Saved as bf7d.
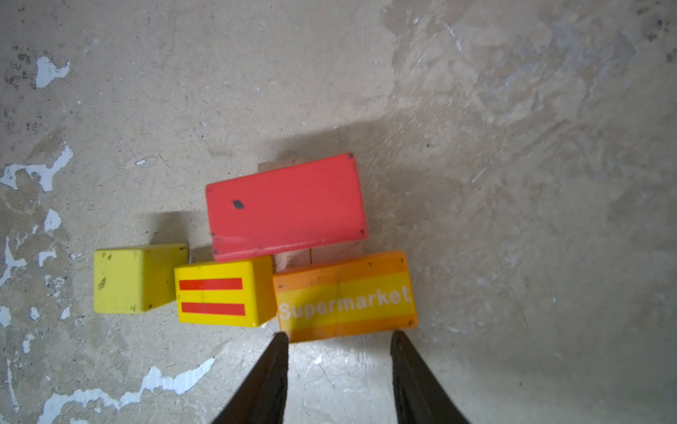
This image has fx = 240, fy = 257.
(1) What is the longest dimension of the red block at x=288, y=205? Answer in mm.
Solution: 59 mm
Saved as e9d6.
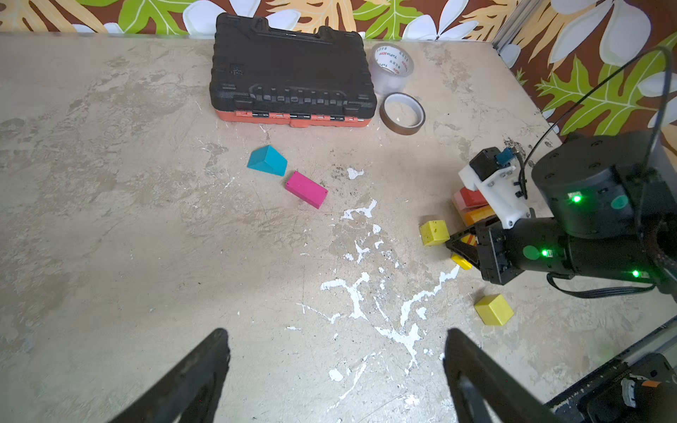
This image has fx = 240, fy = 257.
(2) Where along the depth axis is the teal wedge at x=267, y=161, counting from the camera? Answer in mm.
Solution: 353 mm
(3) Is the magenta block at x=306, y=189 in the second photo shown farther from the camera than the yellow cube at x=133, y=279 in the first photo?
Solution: yes
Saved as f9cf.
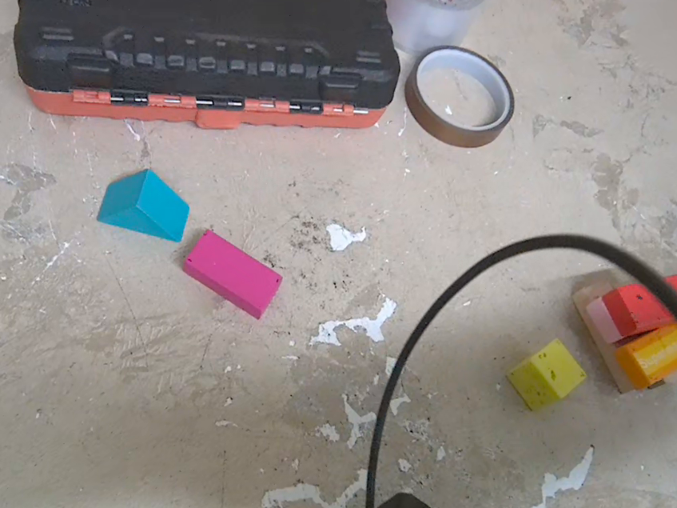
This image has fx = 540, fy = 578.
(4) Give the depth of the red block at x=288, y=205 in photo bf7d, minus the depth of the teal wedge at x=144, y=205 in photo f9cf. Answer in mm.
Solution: -259 mm
